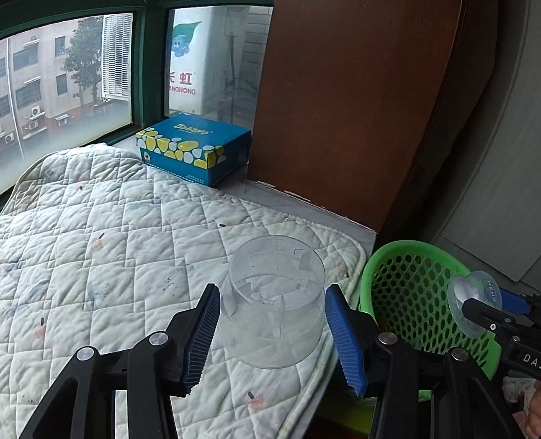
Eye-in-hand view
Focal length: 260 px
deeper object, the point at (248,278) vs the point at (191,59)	the point at (191,59)
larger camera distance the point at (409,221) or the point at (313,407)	the point at (409,221)
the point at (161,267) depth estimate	35 centimeters
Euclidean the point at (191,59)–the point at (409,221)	100 centimeters
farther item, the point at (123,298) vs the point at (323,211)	the point at (323,211)
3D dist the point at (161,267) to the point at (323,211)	32 centimeters
